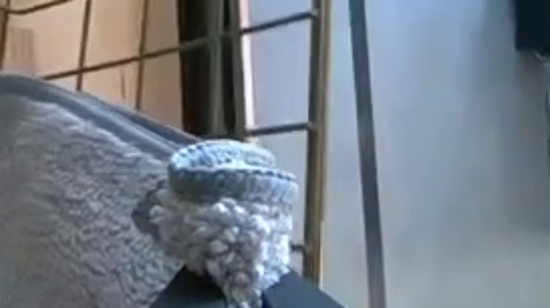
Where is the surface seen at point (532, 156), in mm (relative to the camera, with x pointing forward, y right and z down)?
(2487, 895, 10)

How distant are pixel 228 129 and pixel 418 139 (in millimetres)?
1731

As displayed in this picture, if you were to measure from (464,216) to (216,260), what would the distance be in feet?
6.877

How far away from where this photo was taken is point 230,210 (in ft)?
0.311

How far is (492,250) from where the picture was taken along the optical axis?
7.221 ft

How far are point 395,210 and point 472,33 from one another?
773 mm

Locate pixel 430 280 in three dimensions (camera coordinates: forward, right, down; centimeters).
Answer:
(191.9, 42.3, 35.8)

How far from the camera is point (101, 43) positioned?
0.850 ft

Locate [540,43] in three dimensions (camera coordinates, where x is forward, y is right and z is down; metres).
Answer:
(2.746, 1.014, -0.429)

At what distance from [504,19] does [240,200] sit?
100.05 inches

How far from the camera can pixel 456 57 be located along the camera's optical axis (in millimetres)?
2182

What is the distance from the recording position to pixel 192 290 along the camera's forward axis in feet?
0.284

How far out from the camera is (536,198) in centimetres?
246.9

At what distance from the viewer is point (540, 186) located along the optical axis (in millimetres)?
2511

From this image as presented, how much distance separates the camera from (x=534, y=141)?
8.251 ft

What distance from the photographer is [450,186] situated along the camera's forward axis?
2.054 meters

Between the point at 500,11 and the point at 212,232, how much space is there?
8.334 feet
